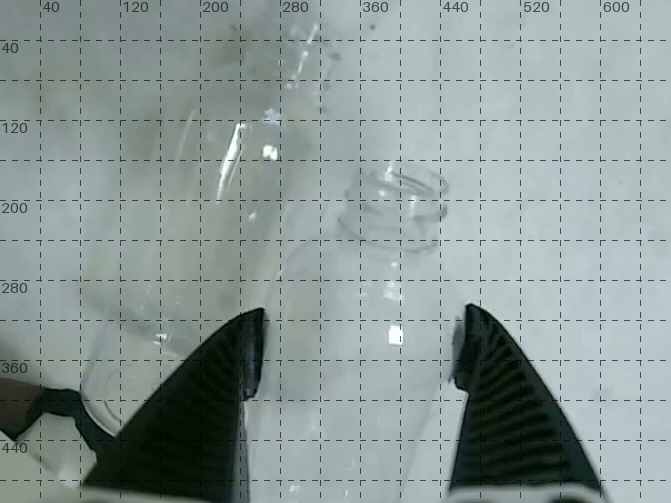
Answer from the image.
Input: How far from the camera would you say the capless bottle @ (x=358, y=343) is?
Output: approx. 16.3 cm
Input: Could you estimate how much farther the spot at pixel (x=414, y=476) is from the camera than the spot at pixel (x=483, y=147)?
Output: approx. 5.1 cm
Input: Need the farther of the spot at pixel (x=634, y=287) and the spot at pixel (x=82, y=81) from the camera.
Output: the spot at pixel (x=634, y=287)
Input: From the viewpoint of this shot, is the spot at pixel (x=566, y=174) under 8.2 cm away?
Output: no
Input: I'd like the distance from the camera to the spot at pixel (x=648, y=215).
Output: approx. 17.5 cm
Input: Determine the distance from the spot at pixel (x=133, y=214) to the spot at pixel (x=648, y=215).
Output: approx. 16.0 cm
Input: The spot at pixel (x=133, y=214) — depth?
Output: approx. 17.3 cm
